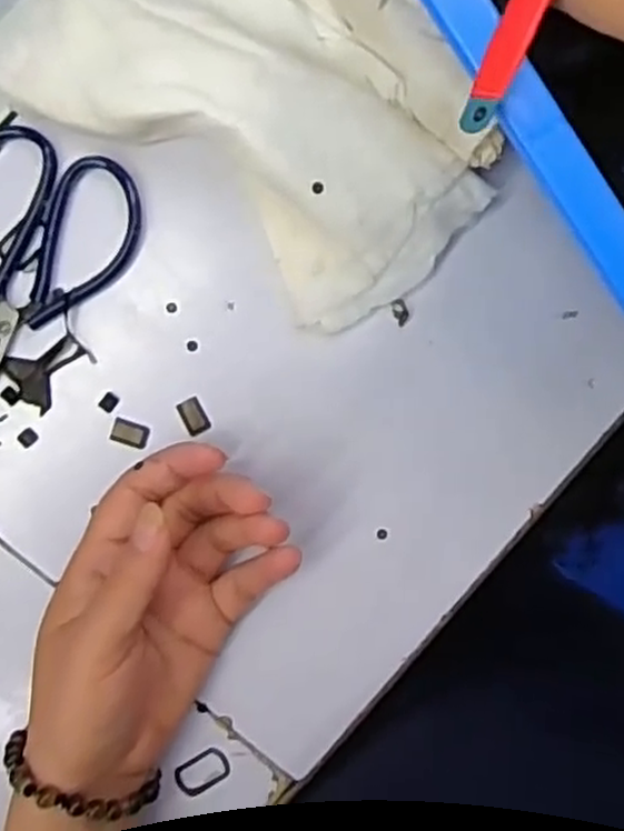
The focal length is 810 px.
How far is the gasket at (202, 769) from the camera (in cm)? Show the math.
Endpoints: (178, 787), (227, 757)
True span ≈ 2.7 cm
Span in pixels = √((227 − 178)² + (787 − 757)²) = 57 px
Depth = focal length × true span ÷ span in pixels = 810 × 2.7 ÷ 57 = 38.4 cm
